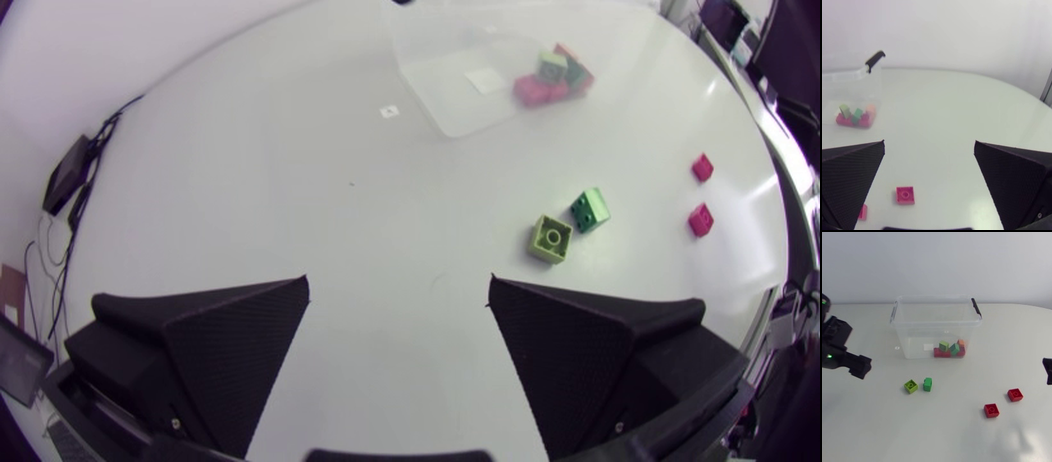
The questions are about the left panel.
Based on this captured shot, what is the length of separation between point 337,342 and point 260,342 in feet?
0.564

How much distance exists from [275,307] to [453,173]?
22.6 cm

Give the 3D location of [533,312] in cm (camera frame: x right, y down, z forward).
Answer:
(4.0, 3.0, 7.5)

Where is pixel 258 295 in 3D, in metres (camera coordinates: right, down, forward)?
(-0.038, 0.024, 0.071)

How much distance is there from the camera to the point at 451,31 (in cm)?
19.1

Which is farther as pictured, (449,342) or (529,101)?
(529,101)

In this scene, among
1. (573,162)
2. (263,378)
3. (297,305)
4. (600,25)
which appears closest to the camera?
(263,378)

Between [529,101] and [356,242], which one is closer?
[356,242]

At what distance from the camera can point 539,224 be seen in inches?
9.10

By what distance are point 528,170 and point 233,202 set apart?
31.7 cm

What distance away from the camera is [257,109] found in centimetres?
34.3

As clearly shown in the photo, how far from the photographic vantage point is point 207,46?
444 millimetres

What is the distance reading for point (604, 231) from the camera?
0.238 m

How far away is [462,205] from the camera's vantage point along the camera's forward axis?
263 mm

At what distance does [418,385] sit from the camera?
204 mm

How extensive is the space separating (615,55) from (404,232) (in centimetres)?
47.8

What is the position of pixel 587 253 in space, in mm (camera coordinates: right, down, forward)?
(180, 42, 232)

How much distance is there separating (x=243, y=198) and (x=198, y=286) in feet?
0.366

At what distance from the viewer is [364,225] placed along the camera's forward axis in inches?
10.39

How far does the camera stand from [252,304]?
0.222ft

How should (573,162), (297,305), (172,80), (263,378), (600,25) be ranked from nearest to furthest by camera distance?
(263,378) < (297,305) < (600,25) < (573,162) < (172,80)

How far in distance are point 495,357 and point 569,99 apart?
0.310 metres

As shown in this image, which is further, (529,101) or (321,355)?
(529,101)
